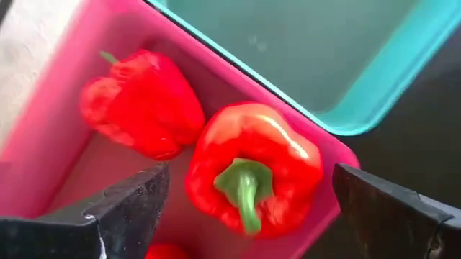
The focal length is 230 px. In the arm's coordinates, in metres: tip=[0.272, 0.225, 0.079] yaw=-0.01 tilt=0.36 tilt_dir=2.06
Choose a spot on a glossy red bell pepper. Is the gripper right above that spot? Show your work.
Glossy red bell pepper: pixel (252, 169)
Going straight down, the gripper lands at: (254, 172)
Gap right in the picture ≈ -0.001 m
Gap up in the picture ≈ 0.003 m
Picture right, in the arm's axes = (cos(yaw), sin(yaw)) = (cos(-0.01), sin(-0.01)) = (1.000, -0.010)
Picture up, in the arm's axes = (-sin(yaw), cos(yaw)) = (0.010, 1.000)
Move = gap right × picture right + gap up × picture up = -0.001 × (1.000, -0.010) + 0.003 × (0.010, 1.000) = (-0.001, 0.003) m
Goal = tip + move = (0.272, 0.225) + (-0.001, 0.003) = (0.271, 0.228) m
Distance to move = √((-0.001)² + 0.003²) = 0.003 m
Lined up (within 0.02 m)? 0.003 < 0.02, so yes
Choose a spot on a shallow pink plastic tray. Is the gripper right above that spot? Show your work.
Shallow pink plastic tray: pixel (43, 108)
Going straight down, the gripper lands at: (254, 172)
Gap right in the picture ≈ -0.151 m
Gap up in the picture ≈ 0.034 m
Picture right, in the arm's axes = (cos(yaw), sin(yaw)) = (cos(-0.01), sin(-0.01)) = (1.000, -0.010)
Picture up, in the arm's axes = (-sin(yaw), cos(yaw)) = (0.010, 1.000)
Move = gap right × picture right + gap up × picture up = -0.151 × (1.000, -0.010) + 0.034 × (0.010, 1.000) = (-0.151, 0.036) m
Goal = tip + move = (0.272, 0.225) + (-0.151, 0.036) = (0.121, 0.261) m
Distance to move = √((-0.151)² + 0.036²) = 0.155 m
Lined up (within 0.02 m)? 0.155 ≥ 0.02, so no
